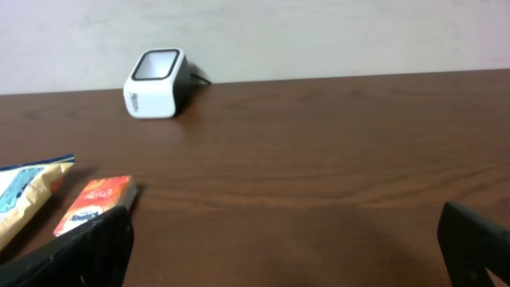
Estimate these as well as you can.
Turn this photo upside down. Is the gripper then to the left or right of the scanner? left
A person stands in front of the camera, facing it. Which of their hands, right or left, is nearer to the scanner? right
